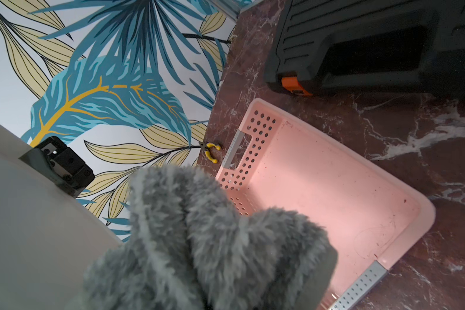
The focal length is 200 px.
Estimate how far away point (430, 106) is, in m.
0.23
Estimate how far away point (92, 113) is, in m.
0.58
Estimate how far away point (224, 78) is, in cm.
65.1
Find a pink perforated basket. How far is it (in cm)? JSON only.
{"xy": [297, 171], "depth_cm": 36.3}
